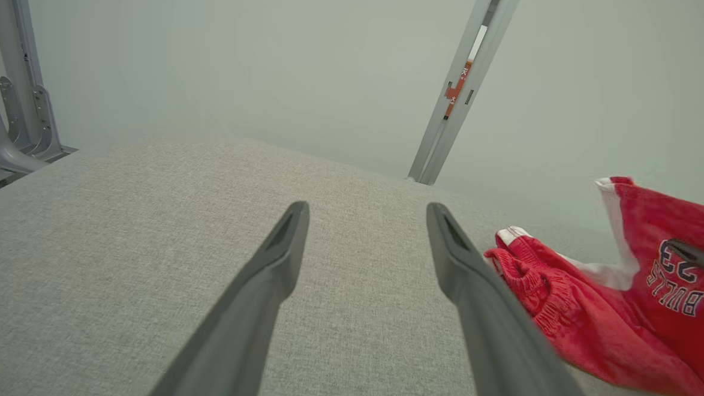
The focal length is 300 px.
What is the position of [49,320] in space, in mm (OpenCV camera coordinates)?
(-189, 77, 177)

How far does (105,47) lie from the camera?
670mm

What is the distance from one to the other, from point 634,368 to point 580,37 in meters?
0.687

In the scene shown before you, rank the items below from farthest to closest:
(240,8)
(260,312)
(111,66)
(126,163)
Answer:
(111,66) > (240,8) > (126,163) > (260,312)

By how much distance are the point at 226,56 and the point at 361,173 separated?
474 mm

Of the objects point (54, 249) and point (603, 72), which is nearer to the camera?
point (54, 249)

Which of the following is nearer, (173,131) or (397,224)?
(397,224)

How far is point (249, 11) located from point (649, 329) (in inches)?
31.80

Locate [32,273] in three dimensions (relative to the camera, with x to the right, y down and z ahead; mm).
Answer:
(-224, 54, 198)

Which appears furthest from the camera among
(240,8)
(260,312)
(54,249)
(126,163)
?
(240,8)

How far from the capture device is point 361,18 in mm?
625

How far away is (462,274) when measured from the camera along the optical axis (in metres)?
0.078

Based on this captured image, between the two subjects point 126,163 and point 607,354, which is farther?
point 126,163

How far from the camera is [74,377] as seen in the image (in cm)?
15.7

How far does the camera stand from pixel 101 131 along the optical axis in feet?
2.547

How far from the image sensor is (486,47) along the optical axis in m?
0.635

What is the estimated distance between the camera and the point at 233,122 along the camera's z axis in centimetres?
75.3

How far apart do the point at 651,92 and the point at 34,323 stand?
108.7 cm

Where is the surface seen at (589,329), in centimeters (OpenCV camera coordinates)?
(19.7, 11.0, 23.3)

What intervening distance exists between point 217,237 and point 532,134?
76.7 centimetres

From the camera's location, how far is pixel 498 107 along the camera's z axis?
69.7 cm

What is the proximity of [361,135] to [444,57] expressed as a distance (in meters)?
0.264

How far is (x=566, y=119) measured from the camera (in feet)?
2.303
